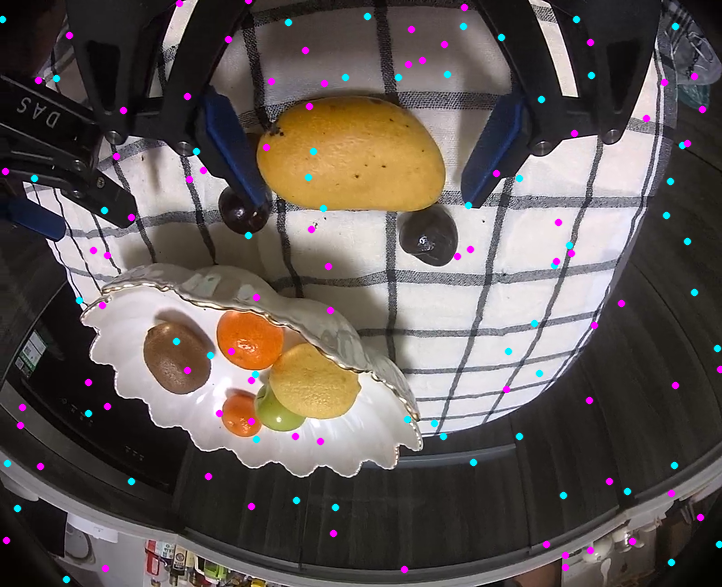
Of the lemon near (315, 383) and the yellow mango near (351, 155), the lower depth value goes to the yellow mango.
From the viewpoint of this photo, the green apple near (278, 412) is 19.6 cm away.
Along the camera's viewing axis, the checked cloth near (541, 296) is 17.2 cm out.
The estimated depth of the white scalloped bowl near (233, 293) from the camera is 11.0 cm.
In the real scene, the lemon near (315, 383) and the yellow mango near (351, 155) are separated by 13.1 cm, point to point.
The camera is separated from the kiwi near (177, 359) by 17.0 cm.
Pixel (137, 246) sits 15.9 cm from the camera.
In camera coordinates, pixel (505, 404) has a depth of 28.0 cm.
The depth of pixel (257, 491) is 56.2 cm.
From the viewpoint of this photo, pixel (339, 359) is 11.0 cm away.
